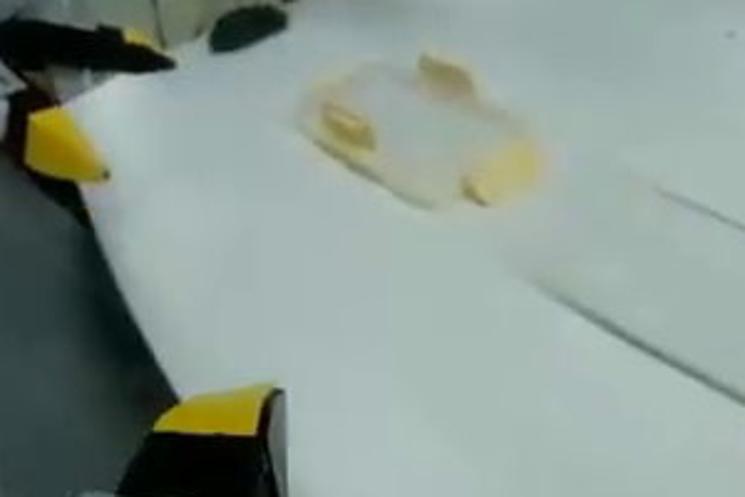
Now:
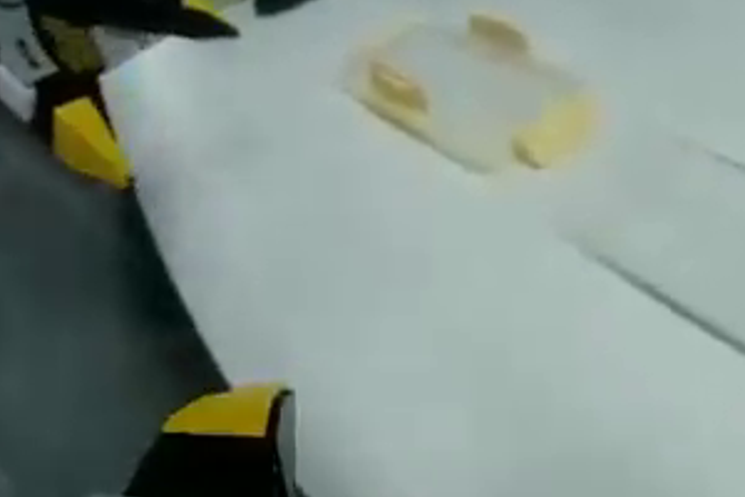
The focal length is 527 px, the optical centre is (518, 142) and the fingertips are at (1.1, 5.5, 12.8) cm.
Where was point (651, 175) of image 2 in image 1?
[599, 211]
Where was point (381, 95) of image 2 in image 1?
[332, 134]
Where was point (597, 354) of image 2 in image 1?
[555, 385]
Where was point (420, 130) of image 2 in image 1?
[370, 168]
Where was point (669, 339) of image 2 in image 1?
[630, 372]
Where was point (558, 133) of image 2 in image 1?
[506, 171]
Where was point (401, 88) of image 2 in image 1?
[351, 127]
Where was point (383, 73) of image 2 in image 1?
[335, 112]
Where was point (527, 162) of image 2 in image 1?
[475, 200]
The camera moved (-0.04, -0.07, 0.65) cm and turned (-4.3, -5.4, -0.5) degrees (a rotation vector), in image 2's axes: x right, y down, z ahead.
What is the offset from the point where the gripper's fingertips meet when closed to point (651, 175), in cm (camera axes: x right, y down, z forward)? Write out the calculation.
Match in image 1: (599, 211)
Lens distortion: small
With the camera's turn undone = (599, 211) rotated by (4.3, 5.4, 0.5) degrees = (650, 173)
Shift in y = 173 - 175 = -2 px, too small to triangulate
Estimated depth ~ 29.7 cm
Right of the camera ~ 7.7 cm
Down from the camera ~ 1.9 cm
Offset = (right, down, depth) - fingertips = (7.7, 1.9, 29.7) - (1.1, 5.5, 12.8) = (6.6, -3.6, 16.9) cm
Would the fingertips close on that exact spot? no
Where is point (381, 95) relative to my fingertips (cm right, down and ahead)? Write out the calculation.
Match in image 1: (332, 134)
Lens distortion: small
With the camera's turn undone = (332, 134) rotated by (4.3, 5.4, 0.5) degrees = (386, 94)
Shift in x = 386 - 381 = 5 px, too small to triangulate
Estimated depth ~ 34.6 cm
Right of the camera ~ -9.2 cm
Down from the camera ~ -3.1 cm
Offset = (right, down, depth) - fingertips = (-9.2, -3.1, 34.6) - (1.1, 5.5, 12.8) = (-10.3, -8.6, 21.8) cm
Would the fingertips close on that exact spot? no
